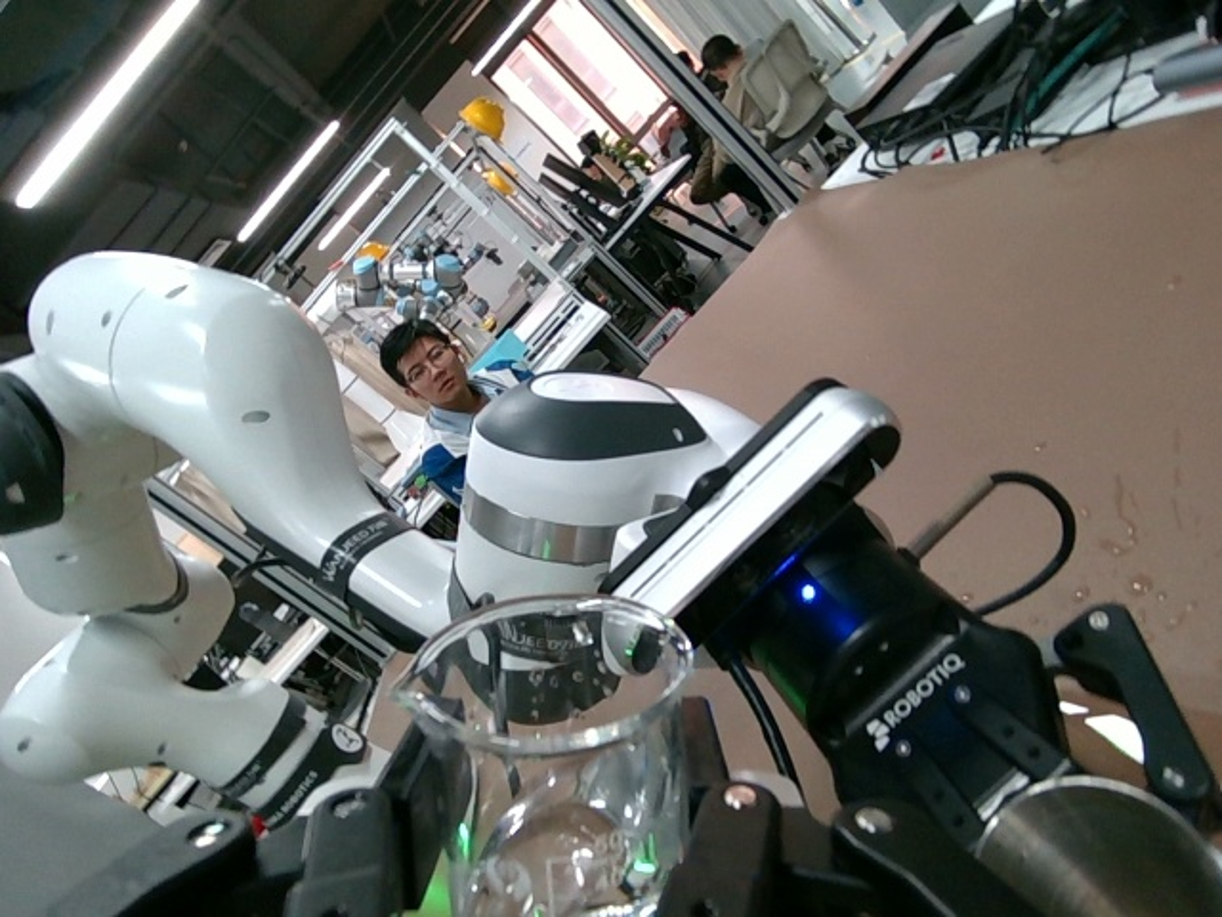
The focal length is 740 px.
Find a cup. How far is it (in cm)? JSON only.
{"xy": [545, 698], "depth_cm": 15.3}
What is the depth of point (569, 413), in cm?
26.0
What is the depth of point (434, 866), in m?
0.132
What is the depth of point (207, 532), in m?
1.339
